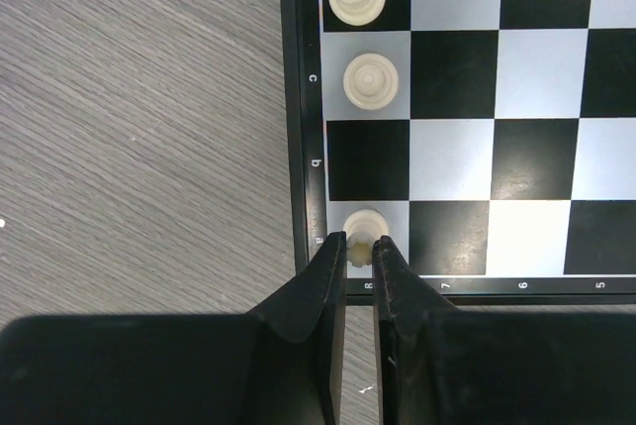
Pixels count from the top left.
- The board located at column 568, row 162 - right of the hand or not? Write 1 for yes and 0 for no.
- 1
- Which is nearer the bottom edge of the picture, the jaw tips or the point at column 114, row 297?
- The point at column 114, row 297
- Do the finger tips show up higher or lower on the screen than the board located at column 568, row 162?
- Lower
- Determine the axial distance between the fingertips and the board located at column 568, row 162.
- About 3.1 cm
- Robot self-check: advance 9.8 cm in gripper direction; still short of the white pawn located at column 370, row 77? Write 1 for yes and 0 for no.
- 0
